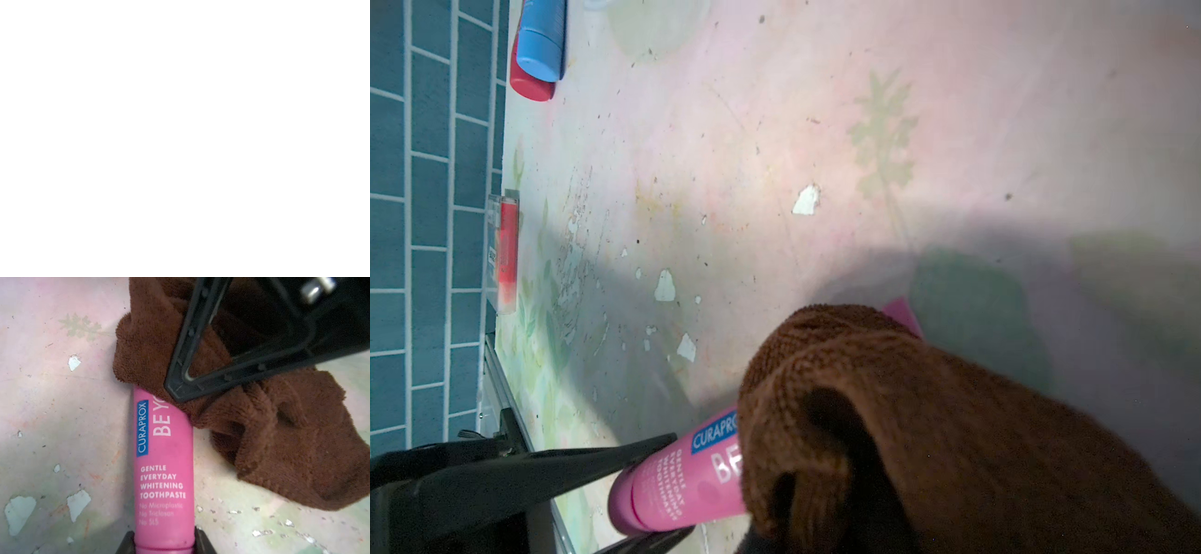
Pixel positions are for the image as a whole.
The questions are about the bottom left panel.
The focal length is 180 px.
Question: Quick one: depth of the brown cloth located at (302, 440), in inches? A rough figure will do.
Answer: ~5 in

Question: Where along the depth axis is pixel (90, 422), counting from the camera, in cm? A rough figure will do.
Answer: ~11 cm

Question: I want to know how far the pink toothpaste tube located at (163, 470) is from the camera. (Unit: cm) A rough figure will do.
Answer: ~8 cm

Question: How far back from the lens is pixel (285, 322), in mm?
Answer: ~70 mm

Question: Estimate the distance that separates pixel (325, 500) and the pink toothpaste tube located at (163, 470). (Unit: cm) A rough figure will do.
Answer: ~10 cm

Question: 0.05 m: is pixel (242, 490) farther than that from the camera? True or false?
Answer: True

